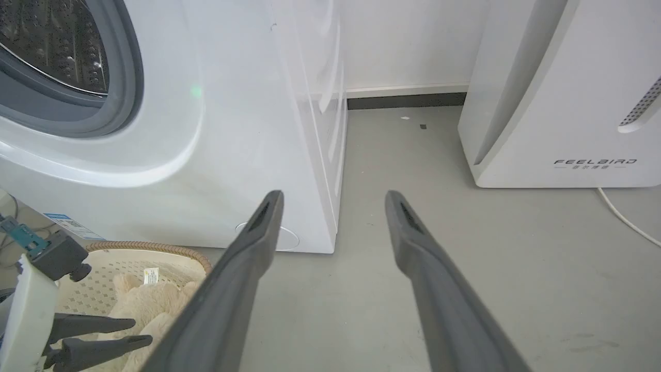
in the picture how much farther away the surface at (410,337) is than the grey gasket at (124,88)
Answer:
How much farther the surface at (410,337) is than the grey gasket at (124,88) from the camera: 14.3 centimeters.
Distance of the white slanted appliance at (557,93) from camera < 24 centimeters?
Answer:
no
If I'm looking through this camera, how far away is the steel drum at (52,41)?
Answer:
Looking through the camera, the steel drum at (52,41) is about 42.0 centimeters away.
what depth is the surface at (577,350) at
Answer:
The picture puts the surface at (577,350) at a depth of 35.8 centimeters.
